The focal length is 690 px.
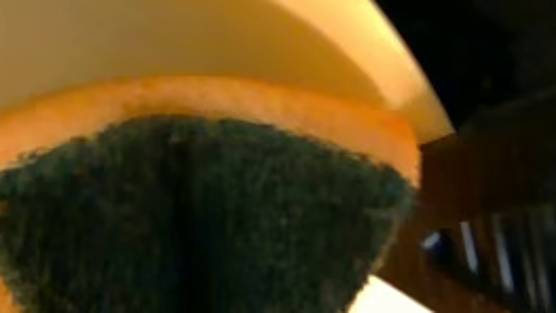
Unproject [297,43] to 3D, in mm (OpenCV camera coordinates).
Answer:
(2, -14, 90)

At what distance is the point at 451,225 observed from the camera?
9.6 centimetres

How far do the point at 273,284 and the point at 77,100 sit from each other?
3.1 cm

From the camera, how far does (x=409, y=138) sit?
0.295ft

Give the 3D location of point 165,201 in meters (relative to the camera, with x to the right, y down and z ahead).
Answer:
(-0.012, 0.005, 0.074)

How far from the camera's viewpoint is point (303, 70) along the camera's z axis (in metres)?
0.091

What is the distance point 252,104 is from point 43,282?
0.102ft

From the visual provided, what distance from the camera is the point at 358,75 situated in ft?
0.297

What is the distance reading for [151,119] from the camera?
0.076 metres

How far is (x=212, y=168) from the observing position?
0.249 feet

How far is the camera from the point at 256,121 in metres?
0.079

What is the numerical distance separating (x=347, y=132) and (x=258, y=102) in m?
0.011

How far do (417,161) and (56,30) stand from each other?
0.049 m

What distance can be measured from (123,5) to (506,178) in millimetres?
52

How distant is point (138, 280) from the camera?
0.238 ft

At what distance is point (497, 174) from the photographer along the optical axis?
0.089m

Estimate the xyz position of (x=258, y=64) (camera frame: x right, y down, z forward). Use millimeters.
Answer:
(-3, -12, 90)
